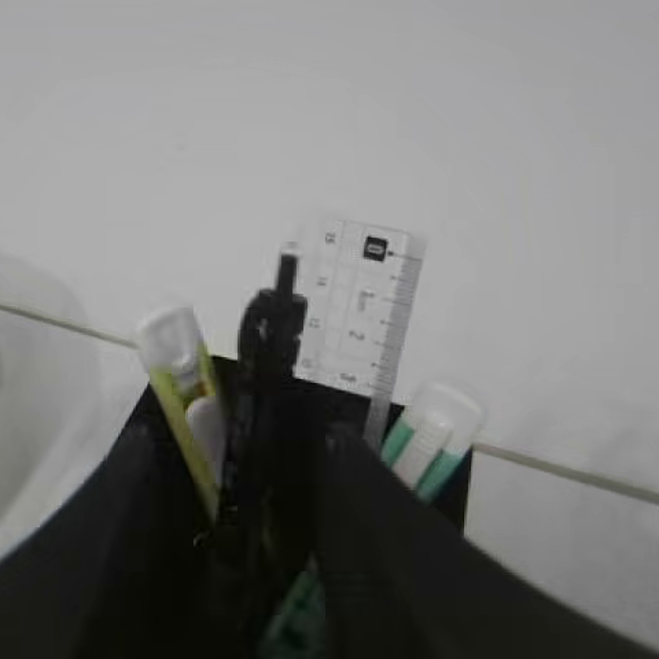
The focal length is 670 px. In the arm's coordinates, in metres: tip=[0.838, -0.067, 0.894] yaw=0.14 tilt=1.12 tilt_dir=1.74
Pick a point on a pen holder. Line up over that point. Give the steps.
Pen holder: pixel (209, 548)
Spot straight below the gripper: (241, 543)
Gap right in the image ≈ -0.008 m
Gap up in the image ≈ 0.001 m
Image right, in the arm's axes = (cos(yaw), sin(yaw)) = (cos(0.14), sin(0.14)) = (0.990, 0.140)
Image up, in the arm's axes = (-sin(yaw), cos(yaw)) = (-0.140, 0.990)
Move = gap right * image right + gap up * image up = -0.008 * (0.990, 0.140) + 0.001 * (-0.140, 0.990) = (-0.008, 0.000) m
Target = tip + move = (0.838, -0.067) + (-0.008, 0.000) = (0.830, -0.067) m
Length of the move = sqrt((-0.008)^2 + 0.000^2) = 0.008 m
Lined up to begin with (within 0.02 m)? 0.008 < 0.02, so yes
